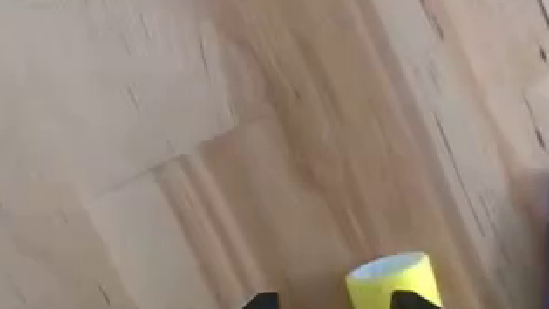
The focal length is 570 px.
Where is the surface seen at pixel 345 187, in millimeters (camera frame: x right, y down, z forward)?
(16, 8, 128)

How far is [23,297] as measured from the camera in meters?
0.123

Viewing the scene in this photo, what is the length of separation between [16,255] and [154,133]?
40 millimetres

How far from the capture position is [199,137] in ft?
0.417

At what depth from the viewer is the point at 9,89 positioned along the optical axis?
0.412 feet

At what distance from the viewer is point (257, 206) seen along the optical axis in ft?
0.417

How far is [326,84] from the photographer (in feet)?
0.424

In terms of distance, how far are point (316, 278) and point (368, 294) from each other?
13mm

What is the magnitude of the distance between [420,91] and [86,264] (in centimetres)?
8.5

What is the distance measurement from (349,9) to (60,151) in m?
0.071

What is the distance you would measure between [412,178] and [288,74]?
0.037m

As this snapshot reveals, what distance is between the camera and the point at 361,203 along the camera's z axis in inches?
5.06

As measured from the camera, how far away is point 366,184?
0.129 metres

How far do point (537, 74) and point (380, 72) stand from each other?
0.121ft

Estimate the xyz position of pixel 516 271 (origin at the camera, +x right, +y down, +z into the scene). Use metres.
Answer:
(0.057, 0.028, 0.130)

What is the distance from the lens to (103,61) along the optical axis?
4.99 inches

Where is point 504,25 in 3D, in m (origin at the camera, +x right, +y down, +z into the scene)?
(0.053, -0.029, 0.132)

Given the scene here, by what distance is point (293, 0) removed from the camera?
13.0 centimetres
